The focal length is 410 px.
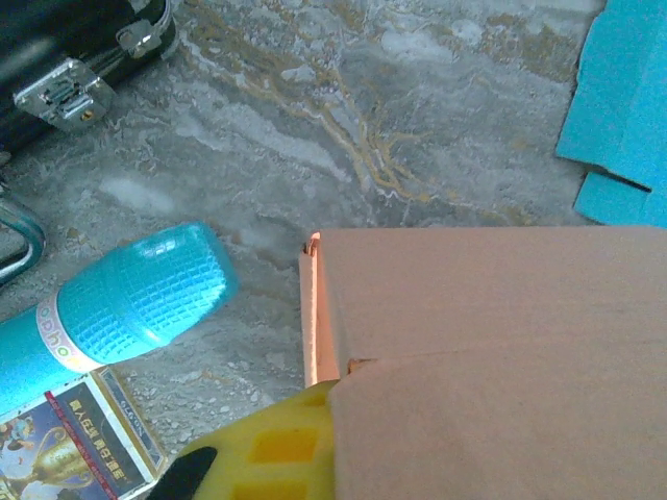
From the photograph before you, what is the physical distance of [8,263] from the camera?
0.571 ft

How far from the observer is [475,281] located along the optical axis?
10.7cm

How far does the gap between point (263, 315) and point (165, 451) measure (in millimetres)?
81

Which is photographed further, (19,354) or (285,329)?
(285,329)

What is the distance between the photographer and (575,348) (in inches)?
3.05

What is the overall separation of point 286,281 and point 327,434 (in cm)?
14.2

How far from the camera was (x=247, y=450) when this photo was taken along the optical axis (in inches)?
2.51

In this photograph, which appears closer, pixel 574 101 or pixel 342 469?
pixel 342 469

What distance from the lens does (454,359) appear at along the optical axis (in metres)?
0.074

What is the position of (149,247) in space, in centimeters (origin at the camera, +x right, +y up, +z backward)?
(-7.3, 0.1, -15.8)

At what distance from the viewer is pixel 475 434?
64 millimetres

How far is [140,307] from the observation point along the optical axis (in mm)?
152

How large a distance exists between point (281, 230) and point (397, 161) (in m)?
0.069

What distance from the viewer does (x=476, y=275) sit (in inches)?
4.37

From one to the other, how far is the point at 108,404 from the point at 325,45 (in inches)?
7.71

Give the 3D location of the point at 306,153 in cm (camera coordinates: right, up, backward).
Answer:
(-1.6, 4.8, -20.4)

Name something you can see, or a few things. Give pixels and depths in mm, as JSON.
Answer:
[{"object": "teal cylinder", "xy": [136, 297], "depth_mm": 152}]
